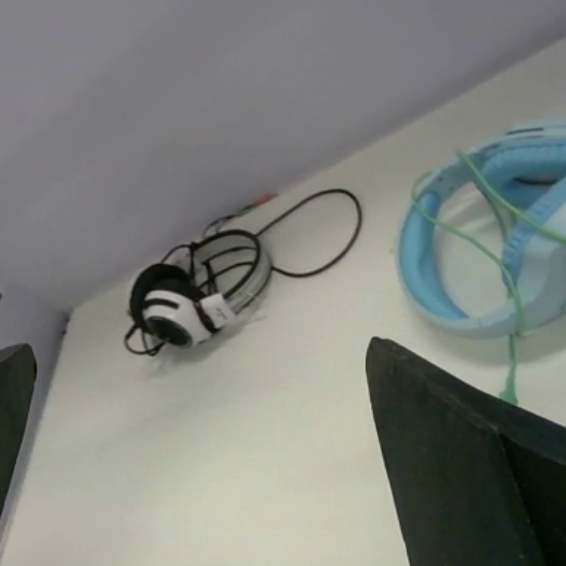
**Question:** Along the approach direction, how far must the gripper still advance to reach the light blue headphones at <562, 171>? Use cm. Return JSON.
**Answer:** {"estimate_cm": 27.9}

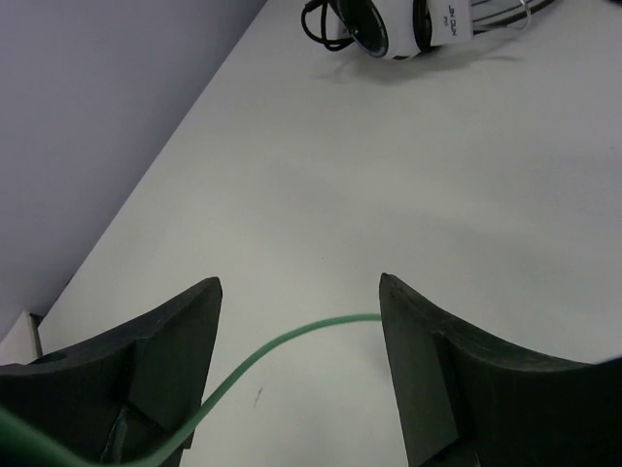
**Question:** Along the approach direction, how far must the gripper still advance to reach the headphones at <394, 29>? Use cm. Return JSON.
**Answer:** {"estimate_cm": 22.6}

